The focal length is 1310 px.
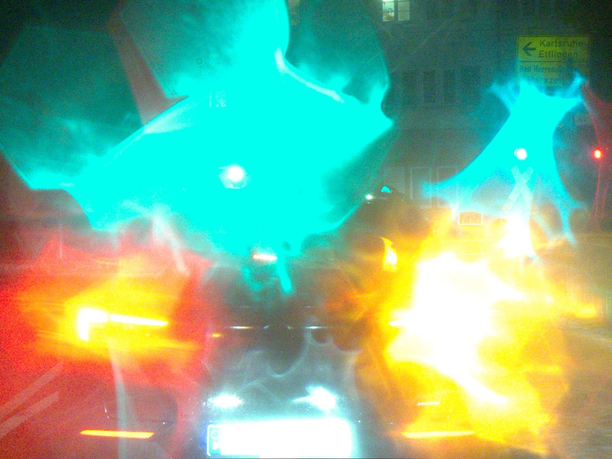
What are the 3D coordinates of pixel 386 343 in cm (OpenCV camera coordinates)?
(30, 42, 488)

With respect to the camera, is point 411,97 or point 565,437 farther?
point 411,97

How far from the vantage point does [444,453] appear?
4.84 m

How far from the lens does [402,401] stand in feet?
15.9

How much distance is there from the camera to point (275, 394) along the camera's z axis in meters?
4.83

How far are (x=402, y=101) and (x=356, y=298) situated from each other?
44482 mm

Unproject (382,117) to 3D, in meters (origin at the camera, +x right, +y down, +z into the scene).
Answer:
(2.87, -4.17, 49.03)

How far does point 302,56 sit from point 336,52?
4.30ft

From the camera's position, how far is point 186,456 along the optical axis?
4.78m

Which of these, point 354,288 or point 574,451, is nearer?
point 354,288

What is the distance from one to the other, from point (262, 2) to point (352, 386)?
4609 cm

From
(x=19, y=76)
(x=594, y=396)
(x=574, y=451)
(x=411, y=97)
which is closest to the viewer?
(x=574, y=451)

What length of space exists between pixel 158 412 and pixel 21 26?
205 ft

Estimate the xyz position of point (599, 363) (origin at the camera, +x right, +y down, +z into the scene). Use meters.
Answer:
(2.62, 1.19, 11.69)

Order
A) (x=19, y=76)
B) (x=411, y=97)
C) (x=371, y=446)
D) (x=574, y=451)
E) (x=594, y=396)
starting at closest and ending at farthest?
(x=371, y=446) → (x=574, y=451) → (x=594, y=396) → (x=411, y=97) → (x=19, y=76)

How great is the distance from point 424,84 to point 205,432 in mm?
44803

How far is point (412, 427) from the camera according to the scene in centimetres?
482

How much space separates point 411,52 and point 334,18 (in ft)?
10.6

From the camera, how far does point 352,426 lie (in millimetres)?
4799

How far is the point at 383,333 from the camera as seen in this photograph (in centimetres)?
492

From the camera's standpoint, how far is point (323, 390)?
4828 millimetres

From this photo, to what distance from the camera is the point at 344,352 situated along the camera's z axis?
4853 millimetres

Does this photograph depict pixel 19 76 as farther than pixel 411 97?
Yes
